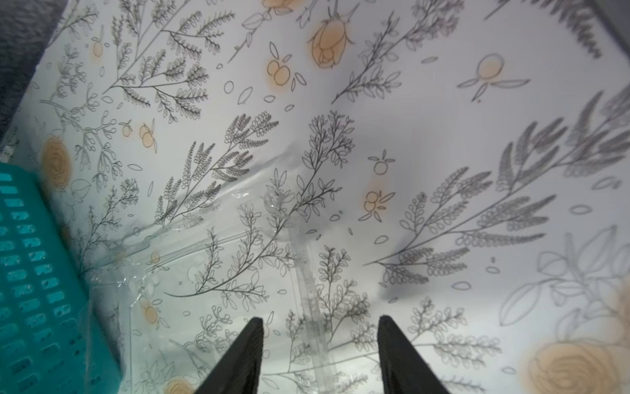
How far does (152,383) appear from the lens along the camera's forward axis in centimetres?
17.3

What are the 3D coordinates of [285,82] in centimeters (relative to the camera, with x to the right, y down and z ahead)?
(-1.4, -5.3, 11.3)

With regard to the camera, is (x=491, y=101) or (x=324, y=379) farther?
(x=324, y=379)

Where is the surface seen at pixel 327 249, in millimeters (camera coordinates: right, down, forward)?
(7, 25, 114)

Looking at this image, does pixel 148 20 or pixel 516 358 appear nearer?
pixel 516 358

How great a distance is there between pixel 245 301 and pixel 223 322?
24 mm

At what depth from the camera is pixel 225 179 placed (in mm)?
131

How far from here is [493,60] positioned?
85 millimetres

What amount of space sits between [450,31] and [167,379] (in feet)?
0.847

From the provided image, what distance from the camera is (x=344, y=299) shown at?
0.114 meters

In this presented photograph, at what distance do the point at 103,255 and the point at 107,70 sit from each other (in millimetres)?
126

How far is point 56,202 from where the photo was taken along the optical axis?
191mm

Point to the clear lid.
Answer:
[208,277]

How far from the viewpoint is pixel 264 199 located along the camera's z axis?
12.4cm

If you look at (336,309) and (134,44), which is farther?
(134,44)

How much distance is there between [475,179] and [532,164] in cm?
1.8

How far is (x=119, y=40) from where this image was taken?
0.149 metres

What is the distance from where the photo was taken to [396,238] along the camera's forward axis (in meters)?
0.103
